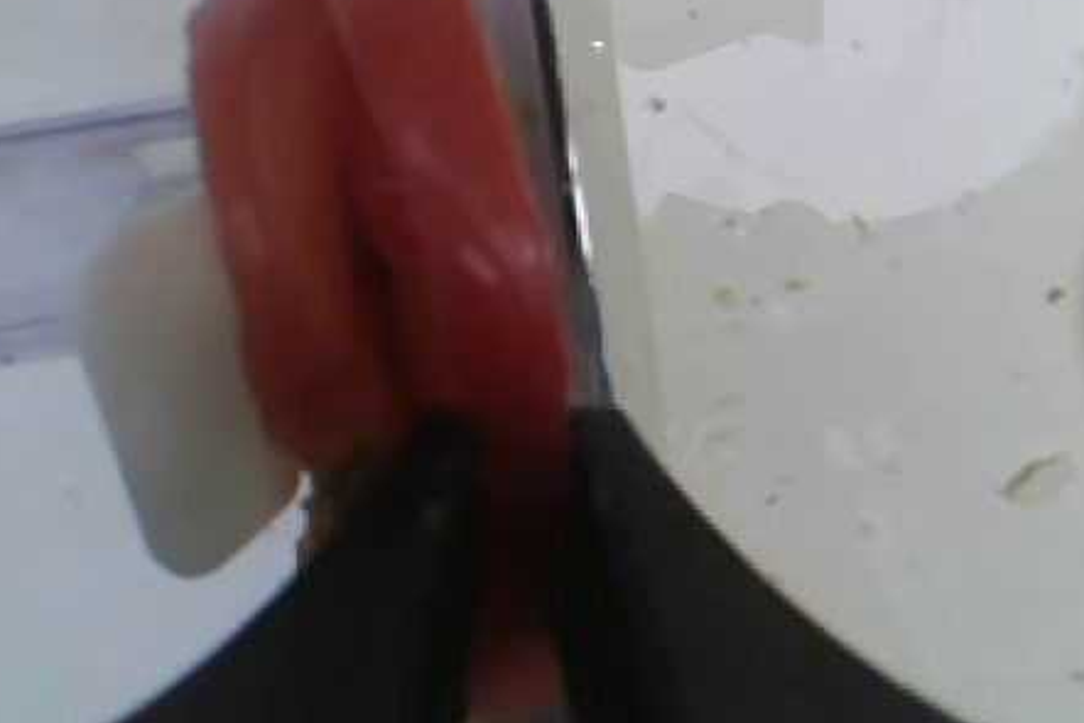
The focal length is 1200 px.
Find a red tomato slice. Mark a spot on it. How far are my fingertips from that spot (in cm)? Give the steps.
Where the fingertips would meet: at (523, 493), depth ~ 12.1 cm
Red tomato slice: at (273, 89), depth ~ 10.6 cm
Forward = object depth - fingertip depth = 10.6 - 12.1 = -1.5 cm
Right of the fingertips ~ -2.2 cm
Down from the fingertips ~ -3.9 cm
Straight-line distance = sqrt(forward**2 + right**2 + down**2) = sqrt((-1.5)**2 + (-2.2)**2 + (-3.9)**2) = 4.7 cm
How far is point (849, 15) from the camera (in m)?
0.160
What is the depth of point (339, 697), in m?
0.068
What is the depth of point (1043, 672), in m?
0.207
